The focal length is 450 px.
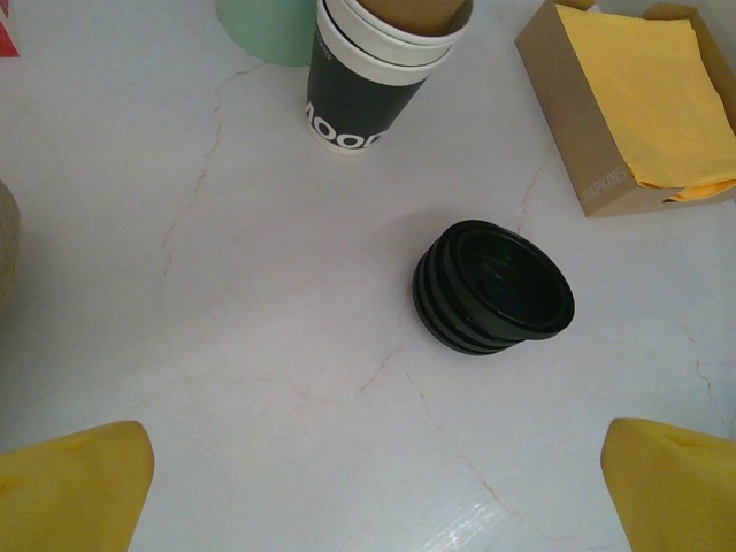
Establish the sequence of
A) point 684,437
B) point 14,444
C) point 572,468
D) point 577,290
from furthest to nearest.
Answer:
point 577,290 → point 572,468 → point 14,444 → point 684,437

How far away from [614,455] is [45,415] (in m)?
0.272

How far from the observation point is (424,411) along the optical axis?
30.6 centimetres

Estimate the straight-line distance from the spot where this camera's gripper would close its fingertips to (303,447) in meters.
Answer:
0.199

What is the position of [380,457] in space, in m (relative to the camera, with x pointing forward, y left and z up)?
(0.287, -0.007, -0.116)

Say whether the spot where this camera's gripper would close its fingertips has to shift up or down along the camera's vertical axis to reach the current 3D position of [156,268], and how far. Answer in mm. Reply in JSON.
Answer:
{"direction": "up", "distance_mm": 39}

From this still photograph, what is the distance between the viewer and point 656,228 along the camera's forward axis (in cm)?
43.8

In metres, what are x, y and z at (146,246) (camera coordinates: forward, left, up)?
(0.285, 0.141, 0.018)

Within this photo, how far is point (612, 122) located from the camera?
392 mm

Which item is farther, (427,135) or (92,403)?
(427,135)

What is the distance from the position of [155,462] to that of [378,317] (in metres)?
0.161

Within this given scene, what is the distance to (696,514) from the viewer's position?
6.9cm

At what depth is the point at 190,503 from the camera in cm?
24.8

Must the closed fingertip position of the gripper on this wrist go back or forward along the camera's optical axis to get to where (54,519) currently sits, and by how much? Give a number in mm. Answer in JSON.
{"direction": "back", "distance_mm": 25}

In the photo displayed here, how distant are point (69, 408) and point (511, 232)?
0.293 metres

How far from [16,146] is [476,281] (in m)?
0.309

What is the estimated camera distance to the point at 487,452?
31.0 cm

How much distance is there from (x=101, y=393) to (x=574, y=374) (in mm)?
328

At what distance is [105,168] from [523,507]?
360 mm

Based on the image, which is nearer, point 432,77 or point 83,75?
point 83,75

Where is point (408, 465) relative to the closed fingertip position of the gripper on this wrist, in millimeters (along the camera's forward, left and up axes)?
(198, -24, -88)

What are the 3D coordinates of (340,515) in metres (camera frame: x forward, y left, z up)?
(0.269, 0.017, -0.144)

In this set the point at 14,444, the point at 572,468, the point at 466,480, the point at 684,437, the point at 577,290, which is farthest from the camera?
the point at 577,290

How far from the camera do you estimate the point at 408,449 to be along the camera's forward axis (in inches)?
11.59

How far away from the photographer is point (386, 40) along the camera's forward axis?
23.5 centimetres

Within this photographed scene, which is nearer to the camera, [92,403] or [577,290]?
[92,403]

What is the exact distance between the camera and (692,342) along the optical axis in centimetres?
40.4
